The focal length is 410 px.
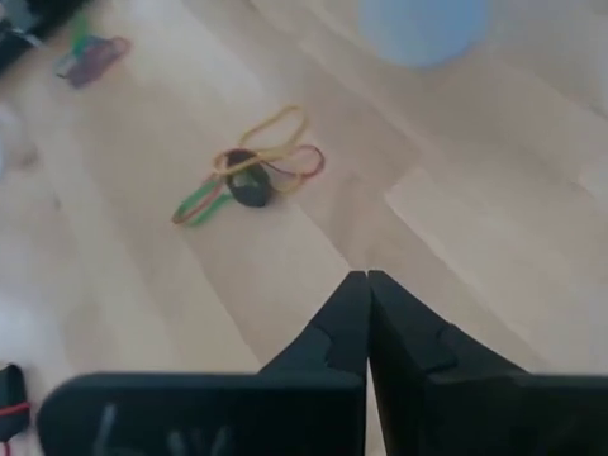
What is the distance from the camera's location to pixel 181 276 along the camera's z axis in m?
0.341

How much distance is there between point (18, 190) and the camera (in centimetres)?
47.1

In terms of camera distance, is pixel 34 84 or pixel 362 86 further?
pixel 34 84

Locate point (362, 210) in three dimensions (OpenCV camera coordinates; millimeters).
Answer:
(43, -13, 298)

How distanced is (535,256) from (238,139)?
0.255 m

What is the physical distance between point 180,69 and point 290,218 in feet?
0.762

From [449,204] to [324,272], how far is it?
98mm

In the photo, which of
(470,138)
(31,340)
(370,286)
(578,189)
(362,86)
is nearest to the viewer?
(370,286)

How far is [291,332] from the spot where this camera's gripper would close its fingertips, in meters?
0.188

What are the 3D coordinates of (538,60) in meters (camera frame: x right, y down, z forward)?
(0.170, -0.121, 0.285)

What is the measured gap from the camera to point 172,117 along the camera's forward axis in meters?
0.415

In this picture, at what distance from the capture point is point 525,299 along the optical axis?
23.7 centimetres

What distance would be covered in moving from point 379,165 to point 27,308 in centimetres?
35.4

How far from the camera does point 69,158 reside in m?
0.456

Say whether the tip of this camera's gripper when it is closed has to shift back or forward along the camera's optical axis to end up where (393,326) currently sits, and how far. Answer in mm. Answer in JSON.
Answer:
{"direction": "back", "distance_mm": 34}

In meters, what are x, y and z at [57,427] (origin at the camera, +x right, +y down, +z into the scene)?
(-0.020, 0.017, 0.035)

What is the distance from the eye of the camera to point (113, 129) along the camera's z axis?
445mm

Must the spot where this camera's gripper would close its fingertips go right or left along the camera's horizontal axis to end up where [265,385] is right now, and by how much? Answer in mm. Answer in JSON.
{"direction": "left", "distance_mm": 19}

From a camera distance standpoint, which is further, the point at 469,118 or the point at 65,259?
the point at 65,259

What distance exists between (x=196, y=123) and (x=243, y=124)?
54 mm

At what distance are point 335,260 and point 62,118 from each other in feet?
1.284

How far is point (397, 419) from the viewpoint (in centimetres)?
7.5

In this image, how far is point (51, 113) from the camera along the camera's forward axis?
0.502 meters

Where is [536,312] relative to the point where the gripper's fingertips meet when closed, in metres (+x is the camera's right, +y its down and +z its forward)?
(0.120, 0.031, 0.123)

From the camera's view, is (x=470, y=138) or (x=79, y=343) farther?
(x=79, y=343)

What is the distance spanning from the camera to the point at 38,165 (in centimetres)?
47.4

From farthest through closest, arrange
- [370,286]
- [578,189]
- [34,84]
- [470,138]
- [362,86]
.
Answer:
[34,84] → [362,86] → [470,138] → [578,189] → [370,286]
